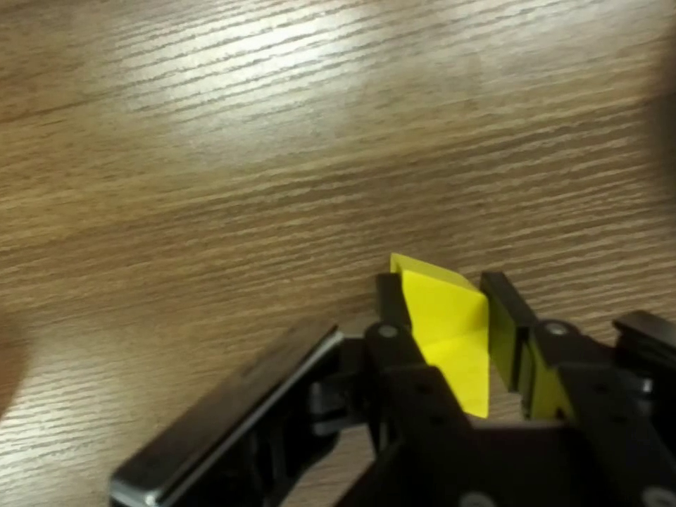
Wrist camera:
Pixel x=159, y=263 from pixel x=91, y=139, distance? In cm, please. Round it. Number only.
5
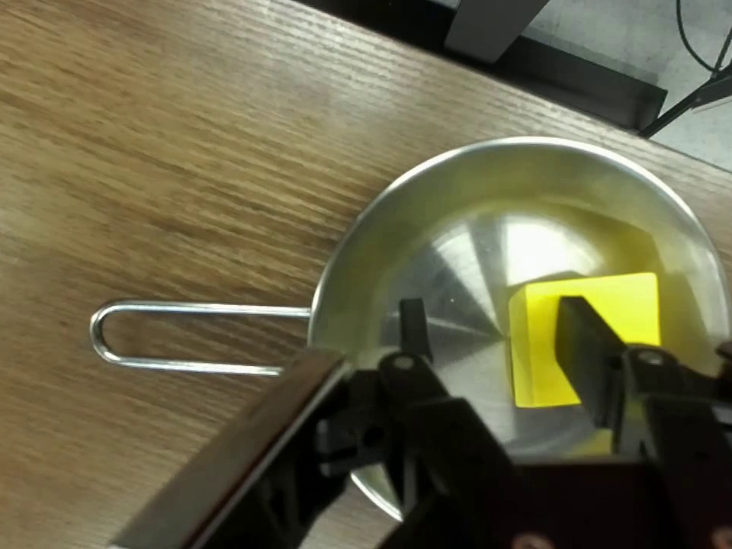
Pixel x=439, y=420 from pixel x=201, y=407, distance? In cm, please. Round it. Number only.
13
